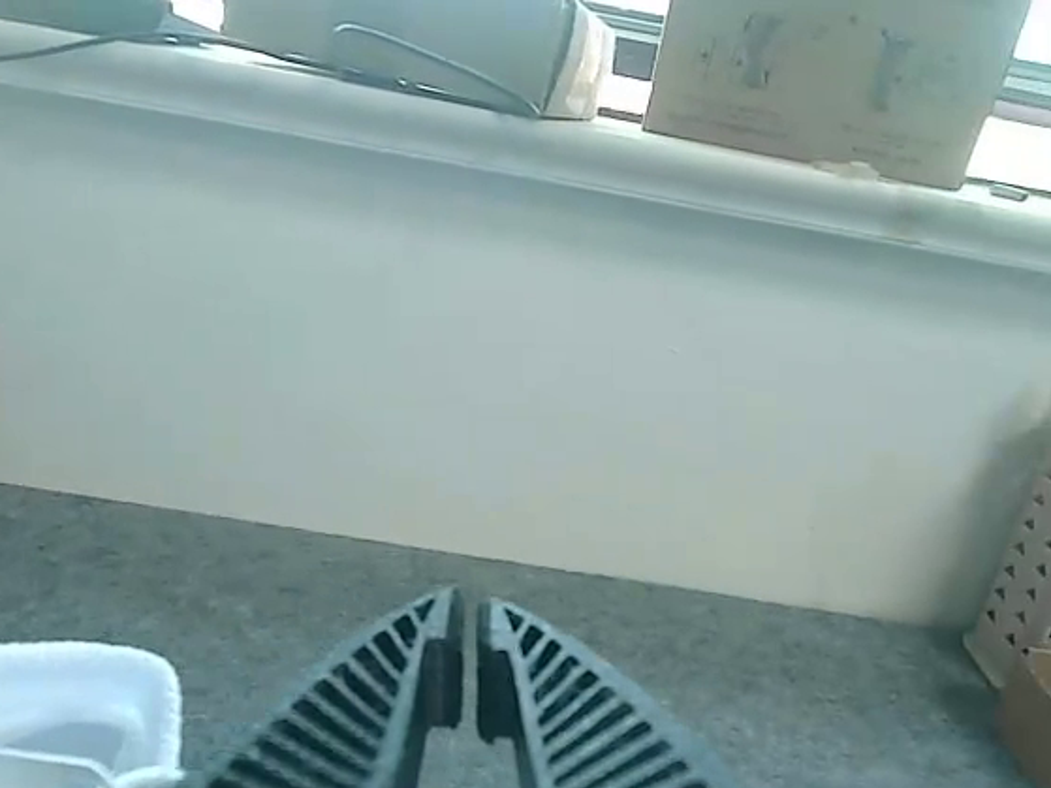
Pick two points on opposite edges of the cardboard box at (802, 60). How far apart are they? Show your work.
Real size: about 17.1 cm
Edge pixels: (663, 34), (994, 96)
Size in pixels = sqrt((994 - 663)^2 + (96 - 34)^2) = 337 px
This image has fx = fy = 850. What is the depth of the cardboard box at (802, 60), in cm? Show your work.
Distance from the camera = focal length * real size / size in pixels = 850 * 17.1 / 337 = 43.1 cm
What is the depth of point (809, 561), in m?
0.541
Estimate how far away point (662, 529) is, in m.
0.534
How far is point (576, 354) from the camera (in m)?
0.489
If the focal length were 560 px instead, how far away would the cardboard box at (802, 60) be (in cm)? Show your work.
Distance from the camera = focal length * real size / size in pixels = 560 * 17.1 / 337 = 28.4 cm
